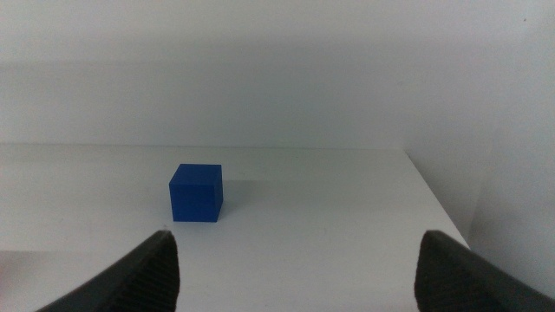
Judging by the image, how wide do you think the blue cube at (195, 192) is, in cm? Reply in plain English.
The blue cube at (195, 192) is roughly 6.1 cm across.
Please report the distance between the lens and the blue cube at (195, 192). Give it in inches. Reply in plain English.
From the lens, the blue cube at (195, 192) is about 17.2 in away.
